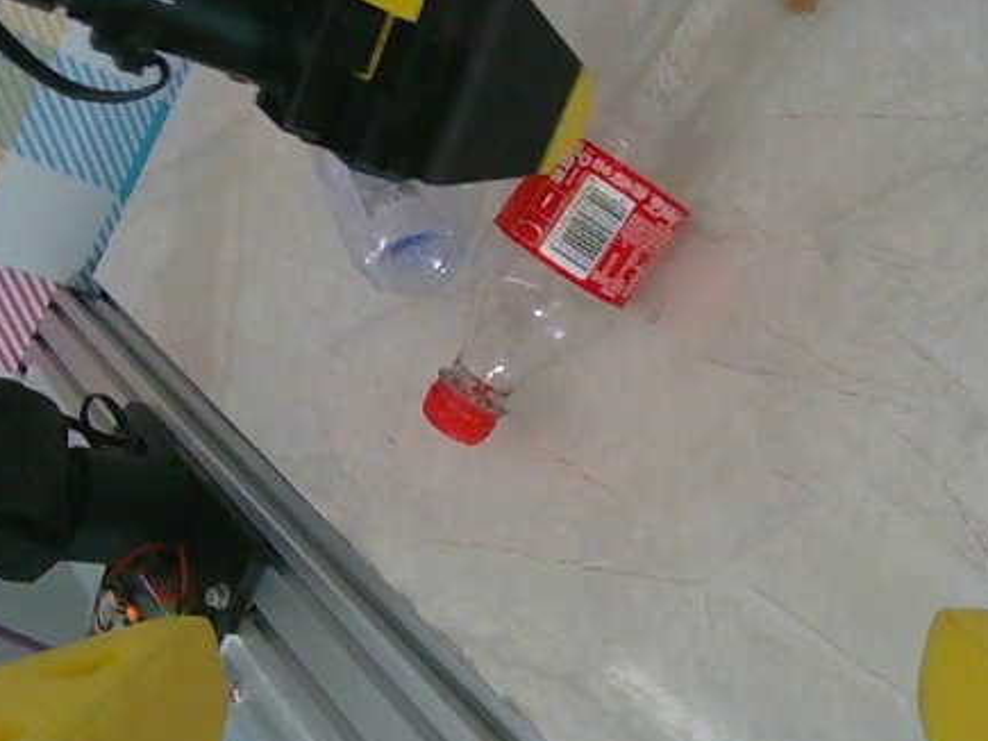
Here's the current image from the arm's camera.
> If the red-labelled bottle seen at (593, 221) and the metal rail seen at (296, 619) traded places in a tray, with the red-labelled bottle seen at (593, 221) moving to where the metal rail seen at (296, 619) is, which way in the image would the red-labelled bottle seen at (593, 221) move, right or left?
Left.
> With y measured downward from the top of the image, whose center has the lower y number, the metal rail seen at (296, 619) or the red-labelled bottle seen at (593, 221)?
The red-labelled bottle.
> Scanning the photo bottom row first and moving up, which gets encountered earlier, the metal rail seen at (296, 619) or the red-labelled bottle seen at (593, 221)?
The metal rail.
> Which edge of the image, right or left, should be trimmed inward to remove the red-labelled bottle seen at (593, 221) while keeping the metal rail seen at (296, 619)?
Right.
